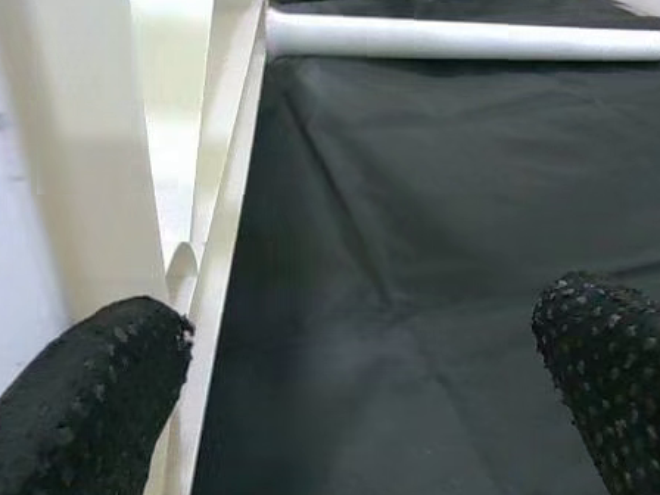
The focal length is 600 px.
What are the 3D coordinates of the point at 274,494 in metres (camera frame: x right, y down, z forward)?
(-0.021, 0.092, 0.223)

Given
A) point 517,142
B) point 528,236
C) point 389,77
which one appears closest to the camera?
point 528,236

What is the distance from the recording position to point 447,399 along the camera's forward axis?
256mm

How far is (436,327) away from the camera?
0.29 meters

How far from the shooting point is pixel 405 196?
1.280ft

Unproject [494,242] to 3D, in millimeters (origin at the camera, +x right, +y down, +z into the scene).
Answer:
(95, -3, 351)

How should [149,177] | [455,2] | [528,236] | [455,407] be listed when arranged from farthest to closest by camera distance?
1. [455,2]
2. [528,236]
3. [455,407]
4. [149,177]

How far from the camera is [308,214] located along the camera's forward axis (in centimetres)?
37.7

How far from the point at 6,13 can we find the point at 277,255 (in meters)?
0.27

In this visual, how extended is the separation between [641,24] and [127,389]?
2.547 feet

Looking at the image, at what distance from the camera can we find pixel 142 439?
83 millimetres

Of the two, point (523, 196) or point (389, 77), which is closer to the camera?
point (523, 196)

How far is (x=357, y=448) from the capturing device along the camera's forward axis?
0.24 m

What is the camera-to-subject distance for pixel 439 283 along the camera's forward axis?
318mm

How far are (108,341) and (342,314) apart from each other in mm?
225

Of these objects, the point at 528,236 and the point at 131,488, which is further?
the point at 528,236

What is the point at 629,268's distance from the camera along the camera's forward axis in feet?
1.09

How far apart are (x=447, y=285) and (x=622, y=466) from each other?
241mm

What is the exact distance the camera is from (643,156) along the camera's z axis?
1.435 ft

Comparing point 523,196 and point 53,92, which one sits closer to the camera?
point 53,92

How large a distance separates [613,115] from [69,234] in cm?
49.4

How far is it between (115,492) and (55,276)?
36 mm

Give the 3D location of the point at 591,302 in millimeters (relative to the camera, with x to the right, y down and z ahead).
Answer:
(39, 8, 90)
